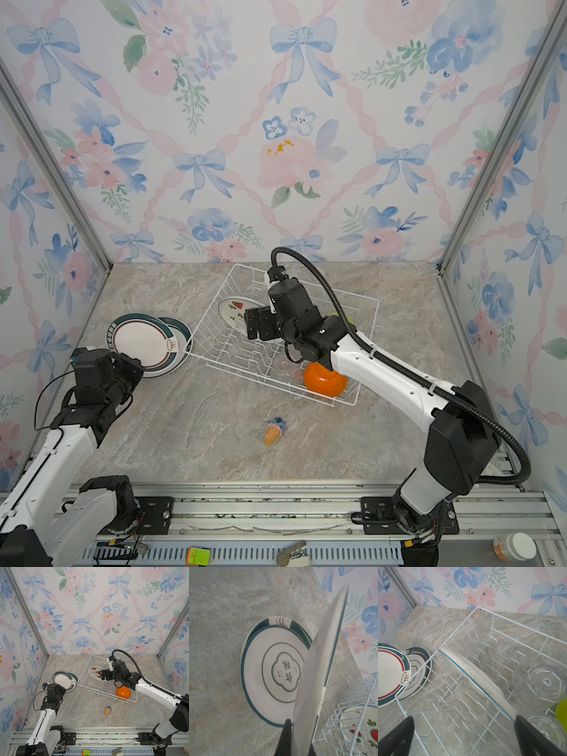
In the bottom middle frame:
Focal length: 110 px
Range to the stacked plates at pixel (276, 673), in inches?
about 8.0 in

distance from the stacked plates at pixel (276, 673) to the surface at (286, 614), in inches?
about 5.9 in

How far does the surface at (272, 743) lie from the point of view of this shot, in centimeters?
about 19.2 cm

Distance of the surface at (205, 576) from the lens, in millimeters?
about 183 mm

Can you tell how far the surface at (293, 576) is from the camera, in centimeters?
about 31.8 cm

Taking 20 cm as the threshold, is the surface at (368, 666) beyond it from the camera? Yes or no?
yes

